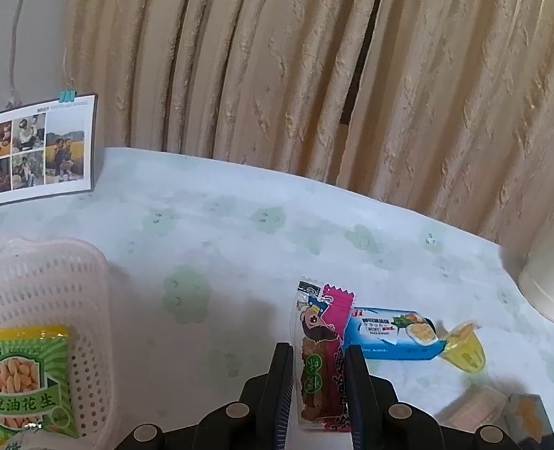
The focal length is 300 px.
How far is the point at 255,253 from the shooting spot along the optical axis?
0.32 m

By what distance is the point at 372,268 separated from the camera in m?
0.33

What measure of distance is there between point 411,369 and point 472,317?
5.22 inches

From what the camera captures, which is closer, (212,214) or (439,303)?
(439,303)

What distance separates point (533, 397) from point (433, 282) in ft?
0.62

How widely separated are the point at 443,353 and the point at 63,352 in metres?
0.31

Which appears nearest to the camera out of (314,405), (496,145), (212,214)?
(314,405)

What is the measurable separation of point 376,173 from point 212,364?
714mm

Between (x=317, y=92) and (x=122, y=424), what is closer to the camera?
(x=122, y=424)

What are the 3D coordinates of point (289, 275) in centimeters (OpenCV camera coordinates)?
(1.2, 5.0, 30.0)

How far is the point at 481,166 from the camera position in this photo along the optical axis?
2.639 feet

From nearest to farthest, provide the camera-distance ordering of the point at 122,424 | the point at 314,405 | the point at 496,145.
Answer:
the point at 314,405
the point at 122,424
the point at 496,145

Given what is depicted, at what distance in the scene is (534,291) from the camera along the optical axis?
12.80 inches

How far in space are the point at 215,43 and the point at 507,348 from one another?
35.56 inches

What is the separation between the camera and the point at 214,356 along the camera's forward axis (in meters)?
0.20

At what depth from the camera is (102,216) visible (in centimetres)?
33.9

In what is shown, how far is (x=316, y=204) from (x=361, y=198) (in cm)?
6.7

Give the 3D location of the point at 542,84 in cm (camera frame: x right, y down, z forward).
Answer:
(74.3, -46.7, 56.3)

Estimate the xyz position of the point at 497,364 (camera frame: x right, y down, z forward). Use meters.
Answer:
(0.224, 0.136, 0.224)

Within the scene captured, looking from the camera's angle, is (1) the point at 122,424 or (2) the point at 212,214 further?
(2) the point at 212,214

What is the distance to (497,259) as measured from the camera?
1.364 feet

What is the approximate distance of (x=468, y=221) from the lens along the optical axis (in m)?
0.88

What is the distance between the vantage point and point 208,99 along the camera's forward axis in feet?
2.61
